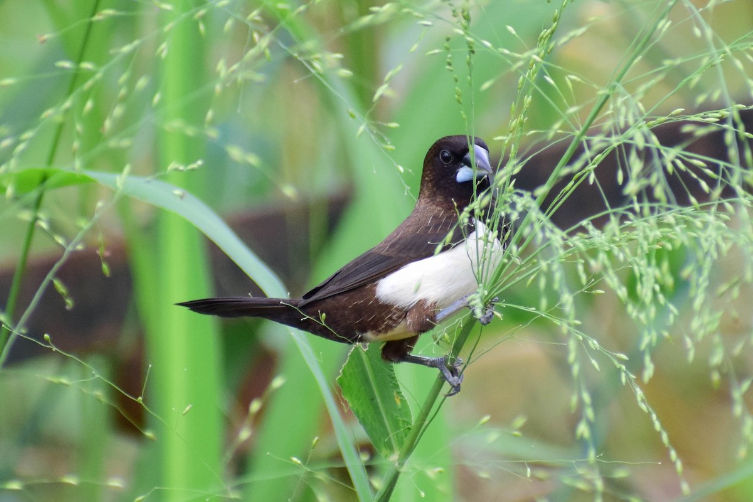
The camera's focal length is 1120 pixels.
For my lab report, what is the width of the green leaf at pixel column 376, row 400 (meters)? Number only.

0.015

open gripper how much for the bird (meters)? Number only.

0.049

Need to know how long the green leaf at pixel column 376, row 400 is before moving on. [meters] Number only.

0.032

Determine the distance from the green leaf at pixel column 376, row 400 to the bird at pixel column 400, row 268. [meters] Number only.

0.051

